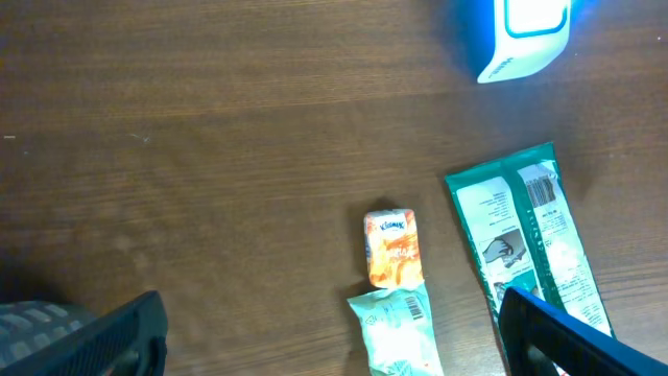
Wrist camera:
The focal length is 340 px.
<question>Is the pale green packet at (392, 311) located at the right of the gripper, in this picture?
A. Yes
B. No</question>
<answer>A.</answer>
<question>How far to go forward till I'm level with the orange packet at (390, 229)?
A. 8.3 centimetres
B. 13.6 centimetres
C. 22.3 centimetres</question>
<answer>C.</answer>
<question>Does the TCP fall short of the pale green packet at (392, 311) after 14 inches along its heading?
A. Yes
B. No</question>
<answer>B.</answer>
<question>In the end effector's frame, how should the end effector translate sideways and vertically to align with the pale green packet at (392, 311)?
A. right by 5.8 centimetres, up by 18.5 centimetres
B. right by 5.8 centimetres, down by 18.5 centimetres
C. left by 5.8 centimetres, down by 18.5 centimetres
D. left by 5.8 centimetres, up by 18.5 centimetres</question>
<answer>B.</answer>
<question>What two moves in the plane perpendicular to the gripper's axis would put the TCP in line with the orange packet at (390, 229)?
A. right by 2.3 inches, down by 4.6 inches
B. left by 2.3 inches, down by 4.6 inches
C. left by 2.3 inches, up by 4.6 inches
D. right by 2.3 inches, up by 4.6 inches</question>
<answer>A.</answer>
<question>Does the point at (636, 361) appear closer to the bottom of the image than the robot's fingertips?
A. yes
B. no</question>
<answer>A.</answer>
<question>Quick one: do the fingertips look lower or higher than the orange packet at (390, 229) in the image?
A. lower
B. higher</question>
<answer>A.</answer>
